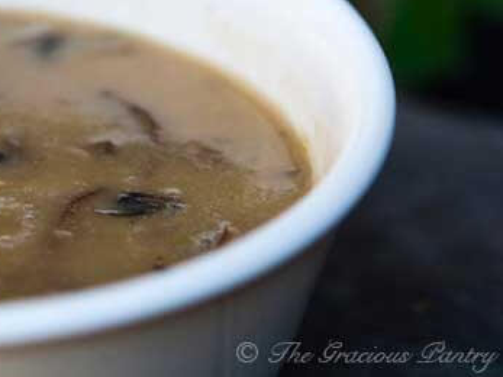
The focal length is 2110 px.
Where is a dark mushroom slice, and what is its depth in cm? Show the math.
Location: (141, 205)
Edge pixels: (94, 210), (181, 202)
Size in pixels = sqrt((181 - 94)^2 + (210 - 202)^2) = 87 px
Actual size ≈ 1.4 cm
Distance = focal length * actual size / size in pixels = 2110 * 1.4 / 87 = 34.0 cm
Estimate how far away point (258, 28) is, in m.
0.370
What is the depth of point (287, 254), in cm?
29.5
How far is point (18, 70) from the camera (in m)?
0.384
